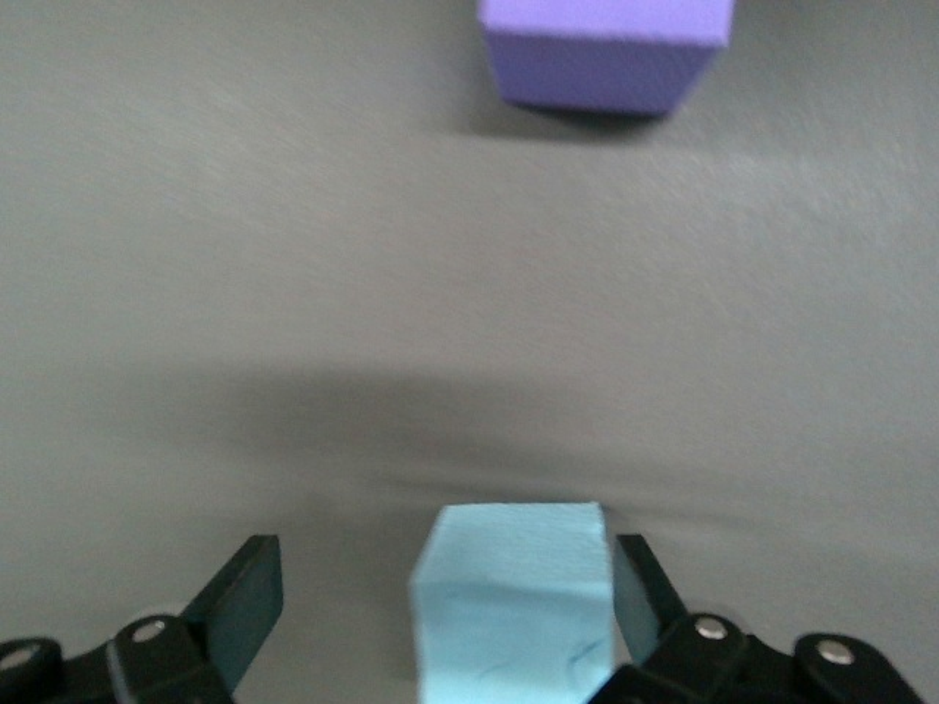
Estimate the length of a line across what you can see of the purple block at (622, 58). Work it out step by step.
Real size ~ 6.2 cm
Edge pixels: (489, 58), (713, 58)
Size in the image = 713 - 489 = 224 px
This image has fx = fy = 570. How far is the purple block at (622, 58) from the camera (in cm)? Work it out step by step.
Depth = focal length * real size / size in the image = 570 * 6.2 / 224 = 15.8 cm
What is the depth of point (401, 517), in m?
0.22
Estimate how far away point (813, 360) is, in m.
0.20
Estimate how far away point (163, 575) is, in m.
0.24
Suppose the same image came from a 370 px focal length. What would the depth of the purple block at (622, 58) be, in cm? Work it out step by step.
Depth = focal length * real size / size in the image = 370 * 6.2 / 224 = 10.2 cm
